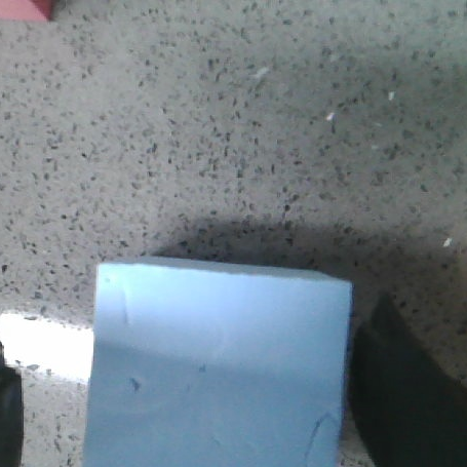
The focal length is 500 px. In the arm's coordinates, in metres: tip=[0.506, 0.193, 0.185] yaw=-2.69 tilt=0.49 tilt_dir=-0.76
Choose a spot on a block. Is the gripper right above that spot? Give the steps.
Block: at (217, 380)
Spot straight below the gripper: (186, 370)
Offset right in the picture ≈ 0.007 m
Offset up in the picture ≈ -0.002 m
Picture right, in the arm's axes = (cos(yaw), sin(yaw)) = (cos(-2.69), sin(-2.69)) = (-0.900, -0.436)
Picture up, in the arm's axes = (-sin(yaw), cos(yaw)) = (0.436, -0.900)
Move = offset right * picture right + offset up * picture up = 0.007 * (-0.900, -0.436) + (-0.002) * (0.436, -0.900) = (-0.007, -0.001) m
New position = tip + move = (0.506, 0.193) + (-0.007, -0.001) = (0.499, 0.192) m
Length of the move = sqrt((-0.007)^2 + (-0.001)^2) = 0.007 m
Lined up (within 0.02 m)? 0.007 < 0.02, so yes
